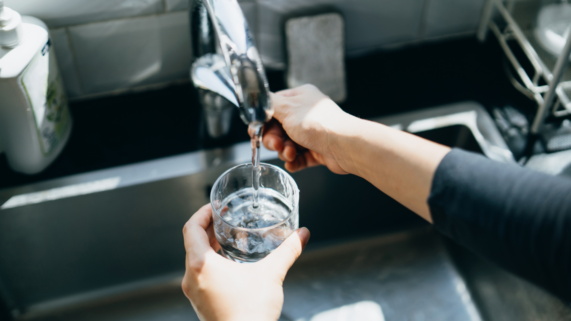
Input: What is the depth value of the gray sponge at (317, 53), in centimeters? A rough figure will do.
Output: 77 centimeters.
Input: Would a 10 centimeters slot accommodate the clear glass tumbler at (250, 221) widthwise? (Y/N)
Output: Y.
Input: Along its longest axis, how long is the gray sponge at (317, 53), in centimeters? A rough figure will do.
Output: 10 centimeters.
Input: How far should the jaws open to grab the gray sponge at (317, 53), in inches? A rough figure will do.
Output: 3 inches.
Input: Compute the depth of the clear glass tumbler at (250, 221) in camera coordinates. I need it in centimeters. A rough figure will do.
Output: 61 centimeters.
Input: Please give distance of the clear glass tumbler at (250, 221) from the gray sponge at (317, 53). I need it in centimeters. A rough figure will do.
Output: 25 centimeters.
